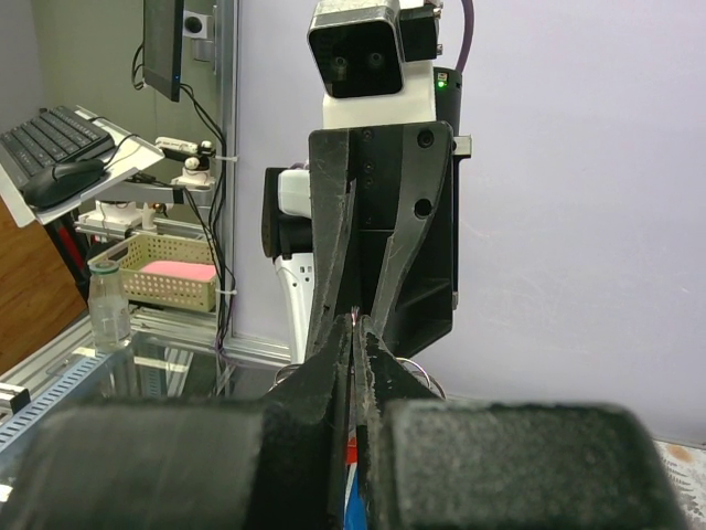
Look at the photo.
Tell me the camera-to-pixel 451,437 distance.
around 32 mm
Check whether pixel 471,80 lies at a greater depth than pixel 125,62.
nope
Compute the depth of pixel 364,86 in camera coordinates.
around 216 mm
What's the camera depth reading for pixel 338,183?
around 204 mm
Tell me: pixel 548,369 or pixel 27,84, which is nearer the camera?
pixel 548,369
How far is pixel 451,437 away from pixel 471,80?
around 728 mm
